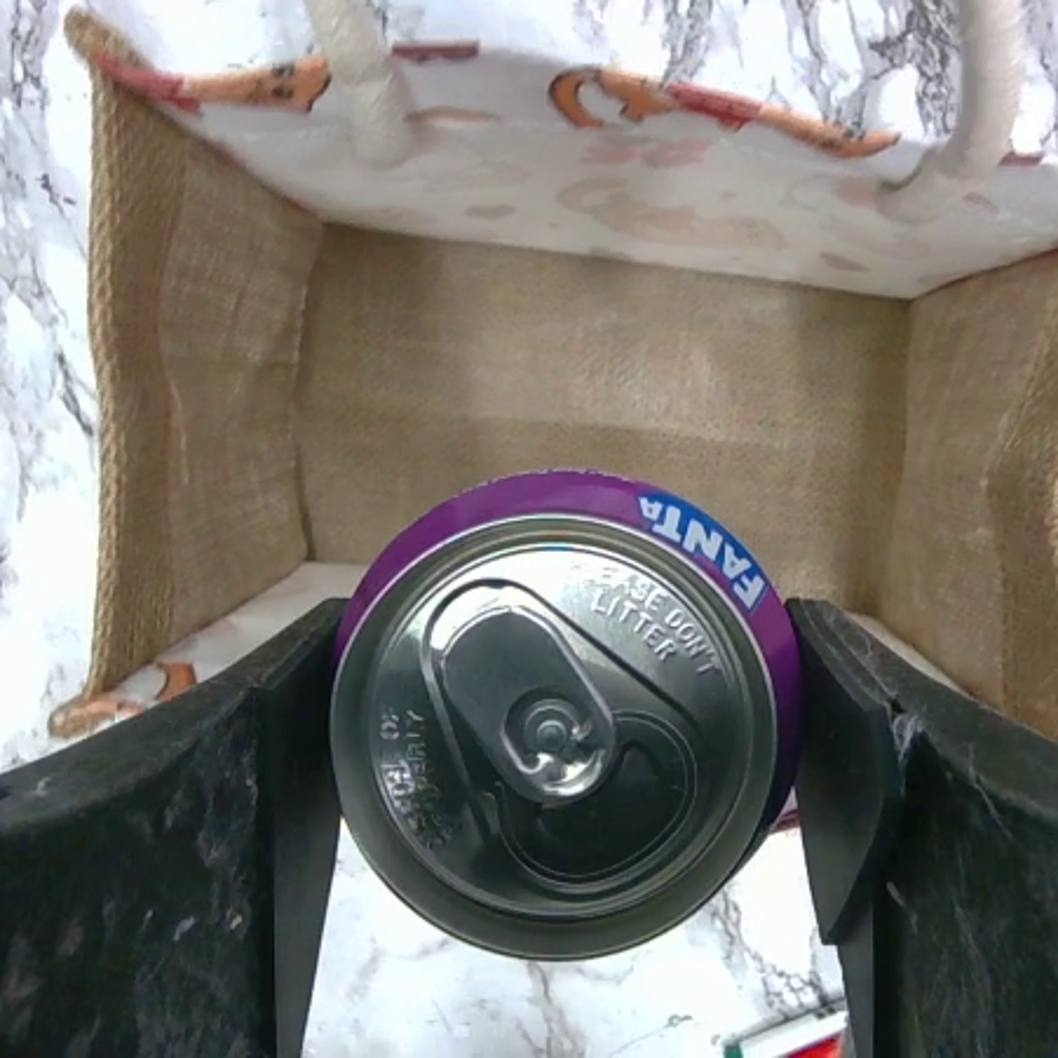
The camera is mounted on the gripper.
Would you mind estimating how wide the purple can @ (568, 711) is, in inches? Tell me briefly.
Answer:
Edge to edge, the purple can @ (568, 711) spans 2.3 in.
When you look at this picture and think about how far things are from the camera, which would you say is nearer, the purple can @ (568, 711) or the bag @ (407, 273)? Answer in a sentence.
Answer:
Of the purple can @ (568, 711) and the bag @ (407, 273), the camera is closer to the purple can.
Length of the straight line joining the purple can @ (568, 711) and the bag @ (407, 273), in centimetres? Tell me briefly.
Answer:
Straight-line distance, the purple can @ (568, 711) to the bag @ (407, 273): 24.1 cm.
